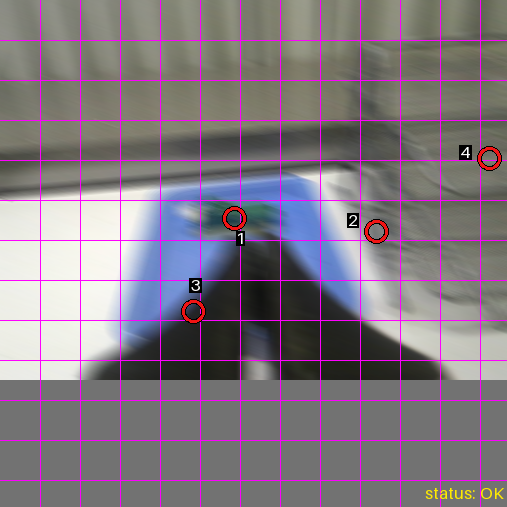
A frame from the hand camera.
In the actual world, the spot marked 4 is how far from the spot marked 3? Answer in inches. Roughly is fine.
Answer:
About 17 in.
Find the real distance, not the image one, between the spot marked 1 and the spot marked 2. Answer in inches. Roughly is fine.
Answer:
About 8 in.
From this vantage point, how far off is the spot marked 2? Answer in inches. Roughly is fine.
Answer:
About 22 in.
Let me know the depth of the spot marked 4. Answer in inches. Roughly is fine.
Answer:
About 16 in.
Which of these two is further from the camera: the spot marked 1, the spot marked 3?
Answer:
The spot marked 1.
